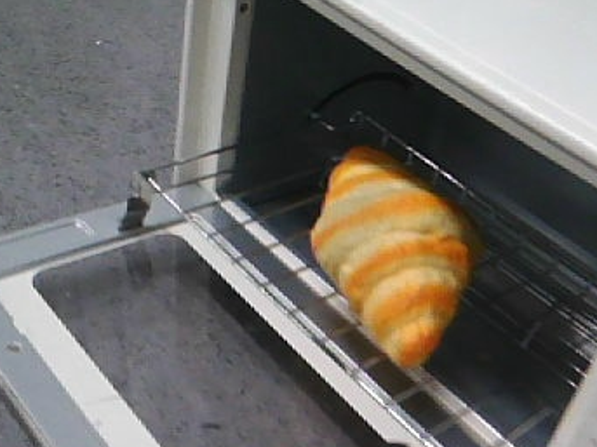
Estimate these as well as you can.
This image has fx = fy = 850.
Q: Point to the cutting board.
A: I can't see the cutting board here.
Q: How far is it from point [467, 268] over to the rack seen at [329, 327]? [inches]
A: They're about 3.5 inches apart.
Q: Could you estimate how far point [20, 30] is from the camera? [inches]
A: About 30.7 inches.
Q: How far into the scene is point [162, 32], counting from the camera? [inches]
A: It's about 32.8 inches away.
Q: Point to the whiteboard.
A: There isn't a whiteboard in this view.
